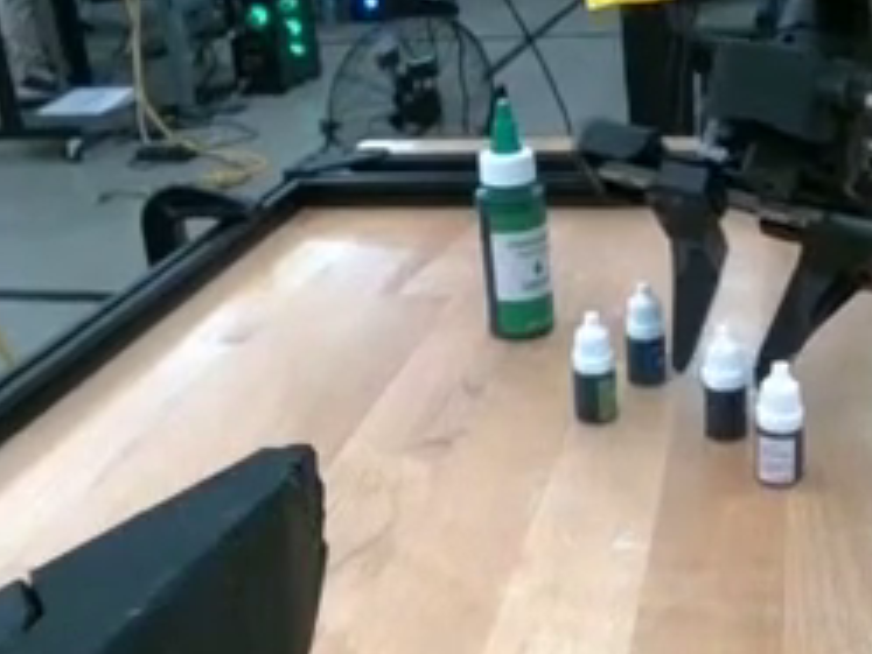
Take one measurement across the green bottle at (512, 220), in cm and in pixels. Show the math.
True size ≈ 11.8 cm
Edge pixels: (502, 102), (523, 336)
Apparent size = √((523 − 502)² + (336 − 102)²) = 235 px
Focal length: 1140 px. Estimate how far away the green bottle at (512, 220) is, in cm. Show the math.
Distance = focal length × true size ÷ apparent size = 1140 × 11.8 ÷ 235 = 57.2 cm
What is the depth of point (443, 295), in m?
0.64
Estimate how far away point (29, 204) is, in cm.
367.2
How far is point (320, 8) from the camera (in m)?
4.72
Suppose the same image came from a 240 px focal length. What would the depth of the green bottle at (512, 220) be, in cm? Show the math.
Distance = focal length × true size ÷ apparent size = 240 × 11.8 ÷ 235 = 12.1 cm
